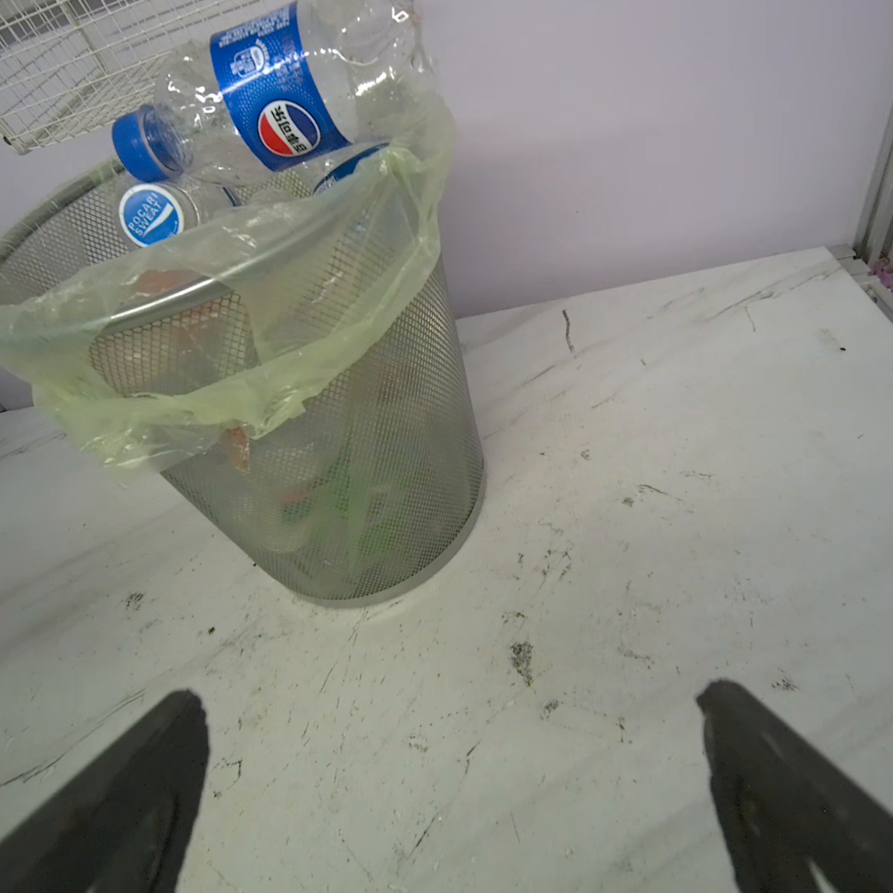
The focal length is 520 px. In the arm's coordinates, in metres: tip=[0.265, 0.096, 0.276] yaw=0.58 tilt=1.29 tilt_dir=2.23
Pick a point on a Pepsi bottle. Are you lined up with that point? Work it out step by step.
Pepsi bottle: at (291, 84)
Spot straight below the gripper: below the image
Offset right in the image ~ -0.048 m
Offset up in the image ~ 0.218 m
Image right, in the arm's axes = (cos(yaw), sin(yaw)) = (cos(0.58), sin(0.58)) = (0.836, 0.548)
Image up, in the arm's axes = (-sin(yaw), cos(yaw)) = (-0.548, 0.836)
Move = offset right * image right + offset up * image up = -0.048 * (0.836, 0.548) + 0.218 * (-0.548, 0.836) = (-0.160, 0.156) m
Target = tip + move = (0.265, 0.096) + (-0.160, 0.156) = (0.105, 0.252) m
Length of the move = sqrt((-0.160)**2 + 0.156**2) = 0.223 m
Lined up (within 0.02 m)? 0.223 >= 0.02, so no
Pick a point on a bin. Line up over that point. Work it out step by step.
Bin: at (356, 446)
Spot straight below the gripper: below the image
Offset right in the image ~ -0.080 m
Offset up in the image ~ 0.172 m
Image right, in the arm's axes = (cos(yaw), sin(yaw)) = (cos(0.58), sin(0.58)) = (0.836, 0.548)
Image up, in the arm's axes = (-sin(yaw), cos(yaw)) = (-0.548, 0.836)
Move = offset right * image right + offset up * image up = -0.080 * (0.836, 0.548) + 0.172 * (-0.548, 0.836) = (-0.161, 0.100) m
Target = tip + move = (0.265, 0.096) + (-0.161, 0.100) = (0.104, 0.196) m
Length of the move = sqrt((-0.161)**2 + 0.100**2) = 0.190 m
Already lined up (within 0.02 m)? 0.190 >= 0.02, so no
